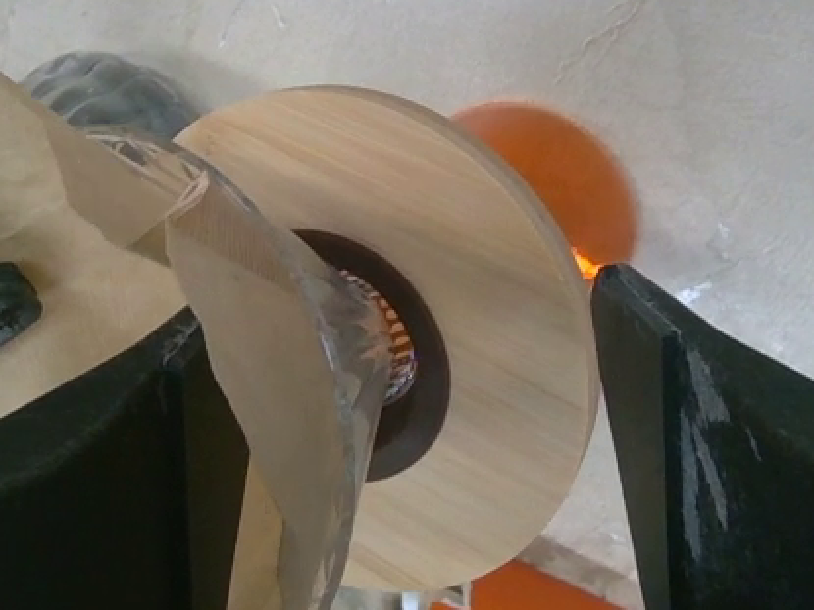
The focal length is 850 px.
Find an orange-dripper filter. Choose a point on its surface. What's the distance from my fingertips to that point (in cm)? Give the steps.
Where the fingertips would meet: pixel (413, 390), depth ≈ 14.8 cm
Orange-dripper filter: pixel (565, 165), depth ≈ 30.3 cm
Ahead = object depth - fingertip depth = 30.3 - 14.8 = 15.5 cm
Right of the fingertips ≈ 5.2 cm
Down from the fingertips ≈ -5.2 cm
Straight-line distance = √(ahead² + right² + down²) = √(15.5² + 5.2² + (-5.2)²) = 17.2 cm
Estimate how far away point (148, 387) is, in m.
0.107
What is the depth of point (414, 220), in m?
0.174
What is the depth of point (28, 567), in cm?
7.5
